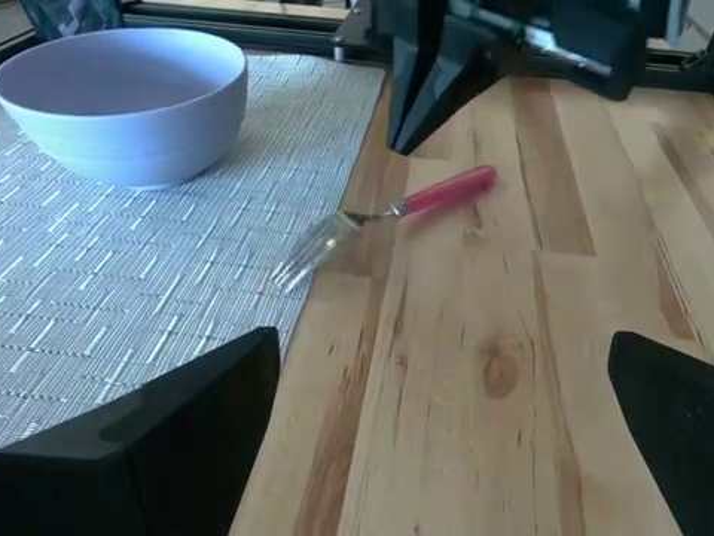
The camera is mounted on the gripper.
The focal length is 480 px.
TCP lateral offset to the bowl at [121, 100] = 24 cm to the left
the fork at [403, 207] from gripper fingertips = 24 cm
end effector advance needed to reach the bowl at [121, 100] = 30 cm
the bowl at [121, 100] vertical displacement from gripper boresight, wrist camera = 5 cm up
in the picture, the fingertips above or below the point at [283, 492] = above
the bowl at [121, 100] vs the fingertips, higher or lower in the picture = higher
